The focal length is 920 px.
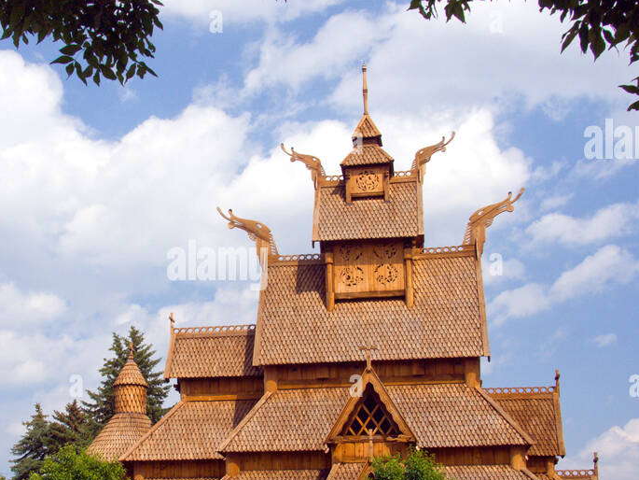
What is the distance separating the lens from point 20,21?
10861 mm

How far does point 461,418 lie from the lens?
124 feet

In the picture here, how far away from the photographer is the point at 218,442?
130ft

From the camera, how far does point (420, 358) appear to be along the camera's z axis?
131ft

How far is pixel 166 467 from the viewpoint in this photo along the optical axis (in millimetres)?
39024

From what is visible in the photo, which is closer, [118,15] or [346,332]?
[118,15]

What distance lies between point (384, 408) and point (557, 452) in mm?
8232

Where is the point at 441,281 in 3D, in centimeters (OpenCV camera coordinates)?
(564, 198, 4368)

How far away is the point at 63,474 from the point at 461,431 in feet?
55.1

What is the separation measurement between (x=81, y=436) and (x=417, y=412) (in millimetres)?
30681

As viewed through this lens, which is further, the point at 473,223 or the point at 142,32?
the point at 473,223

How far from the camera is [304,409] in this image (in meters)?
39.3

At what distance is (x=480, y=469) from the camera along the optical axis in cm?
3594

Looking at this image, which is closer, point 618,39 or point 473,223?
point 618,39

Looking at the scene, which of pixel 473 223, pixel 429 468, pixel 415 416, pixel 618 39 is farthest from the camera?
pixel 473 223

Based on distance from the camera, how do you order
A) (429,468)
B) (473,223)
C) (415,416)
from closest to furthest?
(429,468) < (415,416) < (473,223)

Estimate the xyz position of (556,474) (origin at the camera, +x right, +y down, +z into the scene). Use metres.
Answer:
(10.02, 10.01, 39.71)

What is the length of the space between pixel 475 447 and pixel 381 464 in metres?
12.7

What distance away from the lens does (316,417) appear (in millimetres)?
38581

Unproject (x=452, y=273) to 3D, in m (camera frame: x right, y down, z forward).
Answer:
(6.19, 1.60, 43.96)

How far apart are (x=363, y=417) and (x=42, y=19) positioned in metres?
27.2

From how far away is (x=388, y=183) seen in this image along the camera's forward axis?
45448 millimetres

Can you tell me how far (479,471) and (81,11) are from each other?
28426 millimetres
